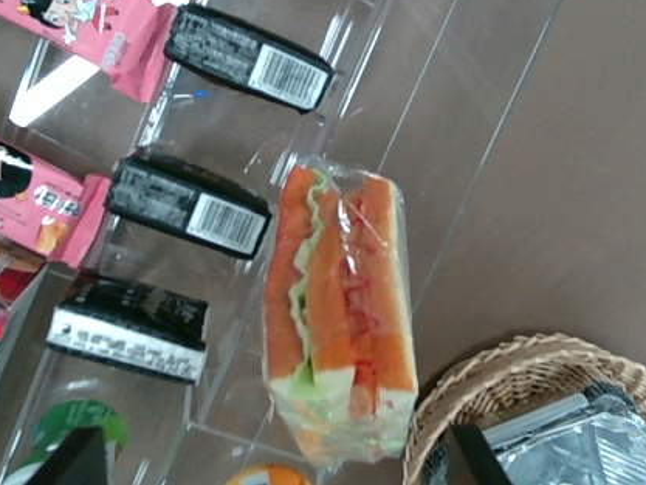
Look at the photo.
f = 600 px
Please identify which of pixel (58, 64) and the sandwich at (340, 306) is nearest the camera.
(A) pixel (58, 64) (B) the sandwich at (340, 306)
B

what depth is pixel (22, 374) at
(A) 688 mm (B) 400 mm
B

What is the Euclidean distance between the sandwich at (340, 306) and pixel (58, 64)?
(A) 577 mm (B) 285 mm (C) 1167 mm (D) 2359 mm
B

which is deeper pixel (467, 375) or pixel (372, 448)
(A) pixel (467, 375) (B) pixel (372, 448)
A

